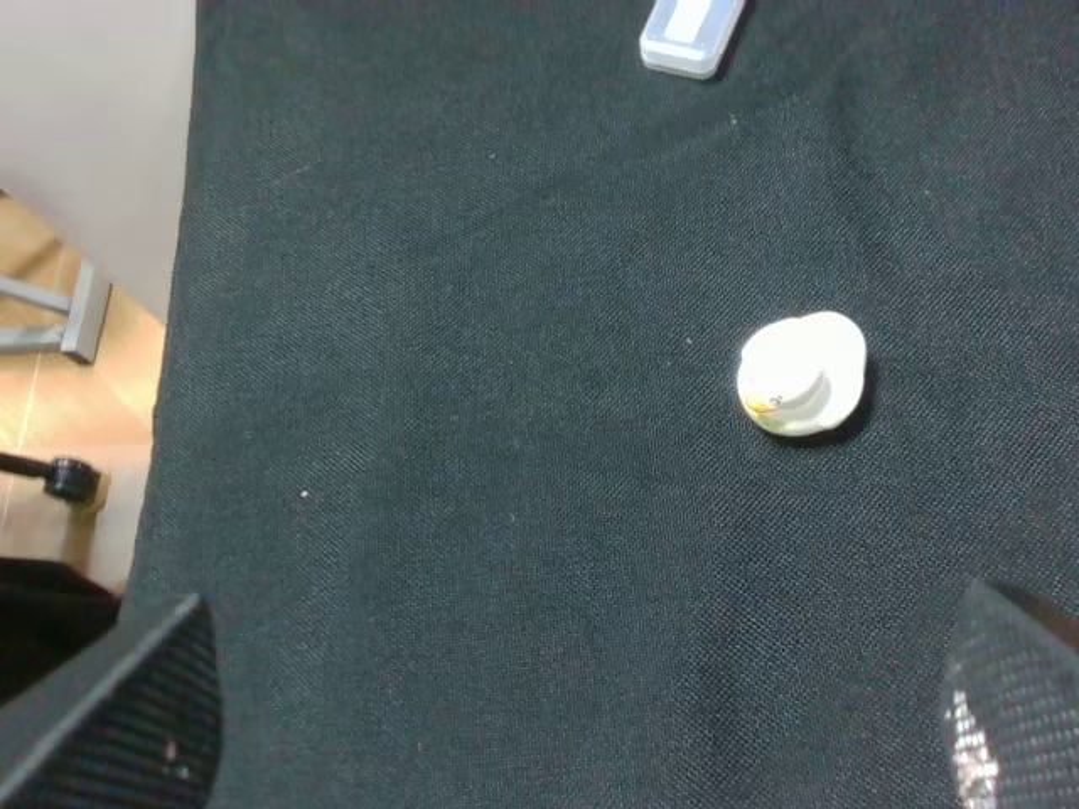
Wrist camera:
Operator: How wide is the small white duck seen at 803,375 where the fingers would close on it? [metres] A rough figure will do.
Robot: 0.05
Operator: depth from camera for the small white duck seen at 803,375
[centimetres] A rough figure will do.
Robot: 36
